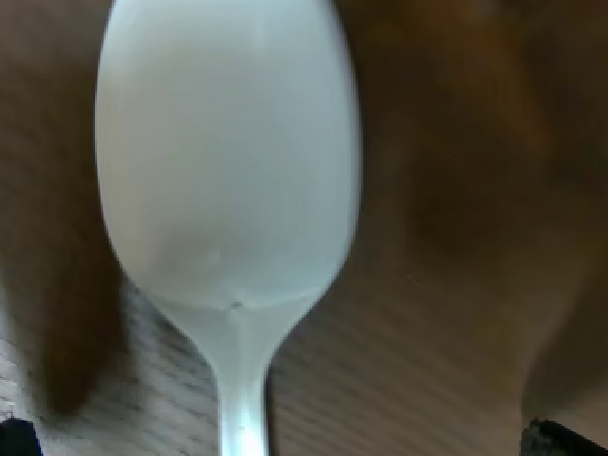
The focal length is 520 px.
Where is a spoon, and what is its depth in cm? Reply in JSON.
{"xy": [227, 111], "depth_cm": 7.1}
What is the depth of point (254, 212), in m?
0.079
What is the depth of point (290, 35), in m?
0.065
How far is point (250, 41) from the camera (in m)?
0.066
